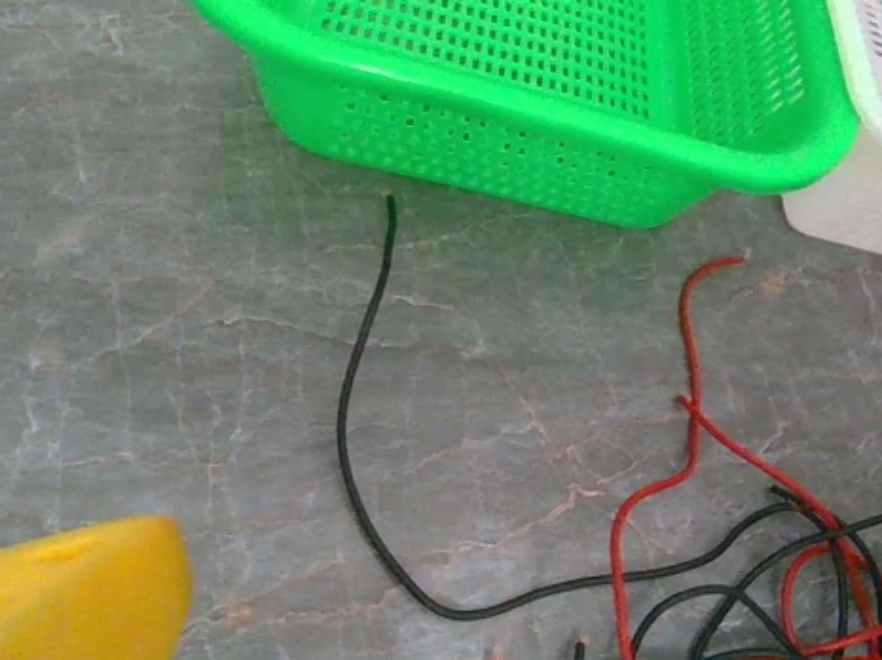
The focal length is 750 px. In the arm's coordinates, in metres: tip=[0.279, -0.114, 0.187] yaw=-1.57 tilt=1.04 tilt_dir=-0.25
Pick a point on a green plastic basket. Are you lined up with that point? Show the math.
Green plastic basket: pixel (564, 16)
Spot straight below the gripper: (350, 650)
Offset right in the picture ~ 0.073 m
Offset up in the picture ~ 0.308 m
Picture right, in the arm's axes = (cos(yaw), sin(yaw)) = (cos(-1.57), sin(-1.57)) = (0.001, -1.000)
Picture up, in the arm's axes = (-sin(yaw), cos(yaw)) = (1.000, 0.001)
Move = offset right * picture right + offset up * picture up = 0.073 * (0.001, -1.000) + 0.308 * (1.000, 0.001) = (0.308, -0.073) m
Goal = tip + move = (0.279, -0.114) + (0.308, -0.073) = (0.587, -0.187) m
Length of the move = sqrt(0.308**2 + (-0.073)**2) = 0.317 m
Lined up (within 0.02 m)? 0.317 >= 0.02, so no
